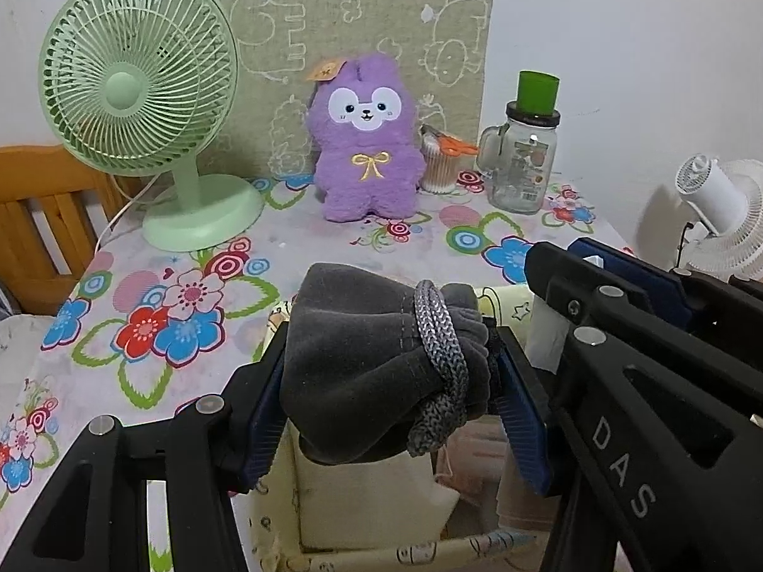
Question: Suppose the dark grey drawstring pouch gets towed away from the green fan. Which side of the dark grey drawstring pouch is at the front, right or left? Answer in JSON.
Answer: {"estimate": "right"}

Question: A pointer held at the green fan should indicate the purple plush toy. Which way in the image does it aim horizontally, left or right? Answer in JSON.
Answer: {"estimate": "right"}

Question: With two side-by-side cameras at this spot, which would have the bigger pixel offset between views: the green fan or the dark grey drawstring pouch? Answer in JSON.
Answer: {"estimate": "the dark grey drawstring pouch"}

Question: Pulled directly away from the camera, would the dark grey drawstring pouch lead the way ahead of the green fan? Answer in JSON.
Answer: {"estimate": "no"}

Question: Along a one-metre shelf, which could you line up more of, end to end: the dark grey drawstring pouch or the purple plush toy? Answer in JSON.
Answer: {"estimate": "the dark grey drawstring pouch"}

